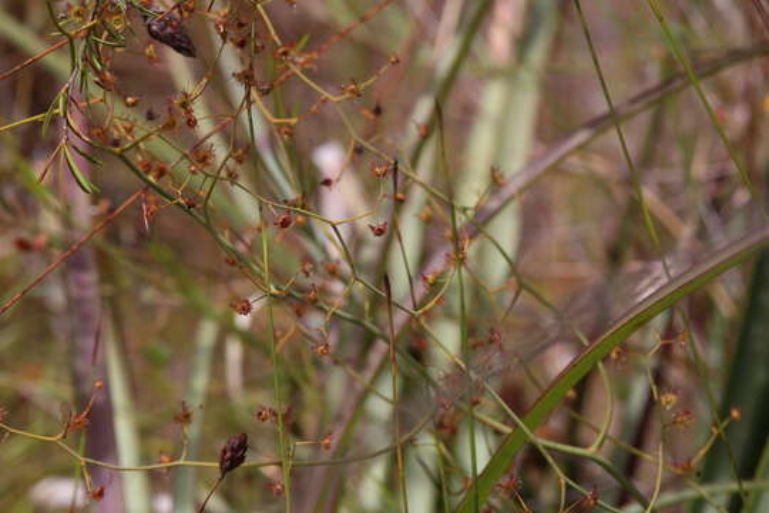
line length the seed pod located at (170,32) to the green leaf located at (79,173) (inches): 1.5
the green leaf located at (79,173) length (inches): 0.5
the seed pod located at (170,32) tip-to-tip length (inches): 0.6
